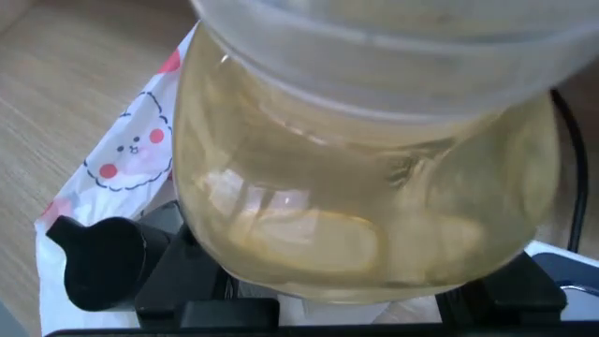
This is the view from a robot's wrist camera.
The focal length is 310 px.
Input: Which is the more faraway one, the bag seen at [131, 154] or point [153, 30]? Answer in a sentence.
Output: Of the bag seen at [131, 154] and point [153, 30], the more distant from the viewpoint is point [153, 30].
Input: What's the straight distance from the bag seen at [131, 154] over to point [49, 84]? A rough figure will do. Answer in a sentence.
Output: The actual distance between the bag seen at [131, 154] and point [49, 84] is close to 240 millimeters.
Input: What is the depth value of point [63, 36]? A rough figure will do. Tell me briefly.
Output: Point [63, 36] appears at a camera distance of 408 millimeters.
Input: how far point [153, 30] from point [63, 36]
A rough figure will do. Tell me briefly.
Output: As the crow flies, point [153, 30] to point [63, 36] is 140 millimeters.
Input: Who's closer to the camera, point [571, 223] or point [76, 21]? Answer in a sentence.
Output: Of point [571, 223] and point [76, 21], the lower depth value goes to point [571, 223].
